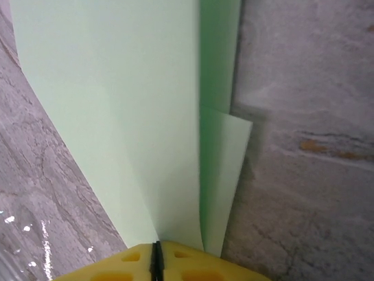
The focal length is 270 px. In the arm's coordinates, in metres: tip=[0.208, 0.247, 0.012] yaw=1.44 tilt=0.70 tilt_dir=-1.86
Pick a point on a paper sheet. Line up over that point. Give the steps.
Paper sheet: at (113, 91)
Spot straight below the gripper: (162, 251)
Gap right in the picture ≈ -0.016 m
Gap up in the picture ≈ 0.054 m
Picture right, in the arm's axes = (cos(yaw), sin(yaw)) = (cos(1.44), sin(1.44)) = (0.130, 0.991)
Picture up, in the arm's axes = (-sin(yaw), cos(yaw)) = (-0.991, 0.130)
Move = gap right × picture right + gap up × picture up = -0.016 × (0.130, 0.991) + 0.054 × (-0.991, 0.130) = (-0.056, -0.009) m
Target = tip + move = (0.208, 0.247) + (-0.056, -0.009) = (0.152, 0.238) m
Distance to move = √((-0.056)² + (-0.009)²) = 0.057 m
Already lined up (within 0.02 m)? 0.057 ≥ 0.02, so no
